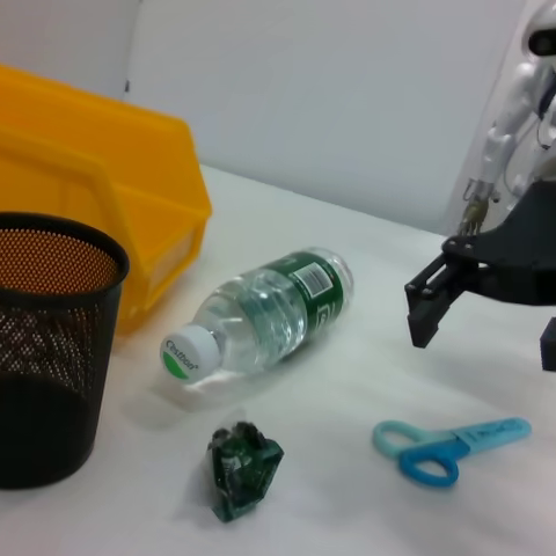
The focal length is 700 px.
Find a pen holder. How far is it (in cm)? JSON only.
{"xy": [28, 349], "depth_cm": 29.8}
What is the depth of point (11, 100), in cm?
54.3
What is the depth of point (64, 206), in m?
0.418
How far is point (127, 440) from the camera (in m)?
0.373
